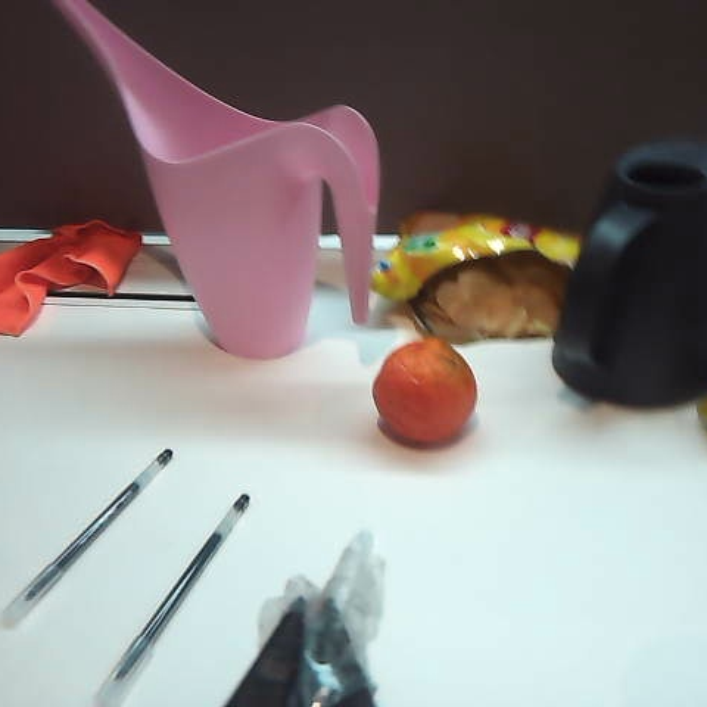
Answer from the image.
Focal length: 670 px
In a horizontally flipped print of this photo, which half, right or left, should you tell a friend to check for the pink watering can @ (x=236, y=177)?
Right.
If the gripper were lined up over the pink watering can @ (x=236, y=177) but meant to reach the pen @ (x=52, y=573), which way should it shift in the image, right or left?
Left.
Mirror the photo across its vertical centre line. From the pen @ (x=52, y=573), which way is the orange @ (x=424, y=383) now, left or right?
Left.
